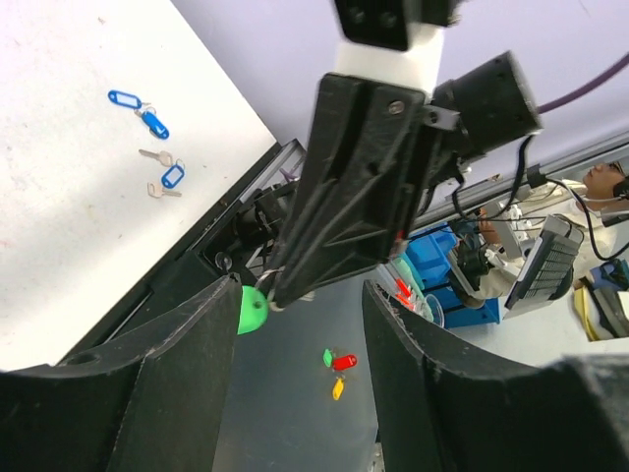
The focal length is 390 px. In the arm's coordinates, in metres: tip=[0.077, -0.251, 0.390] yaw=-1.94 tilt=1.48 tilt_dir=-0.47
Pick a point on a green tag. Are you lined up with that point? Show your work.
Green tag: at (254, 307)
Going straight down, the gripper lands at: (15, 391)
Offset right in the image ≈ 0.010 m
Offset up in the image ≈ 0.003 m
Image right, in the arm's axes = (cos(yaw), sin(yaw)) = (cos(-1.94), sin(-1.94)) = (-0.361, -0.933)
Image up, in the arm's axes = (-sin(yaw), cos(yaw)) = (0.933, -0.361)
Move = offset right · image right + offset up · image up = 0.010 · (-0.361, -0.933) + 0.003 · (0.933, -0.361) = (-0.001, -0.010) m
Target = tip + move = (0.077, -0.251) + (-0.001, -0.010) = (0.076, -0.261) m
Length of the move = √((-0.001)² + (-0.010)²) = 0.010 m
Lined up (within 0.02 m)? 0.010 < 0.02, so yes
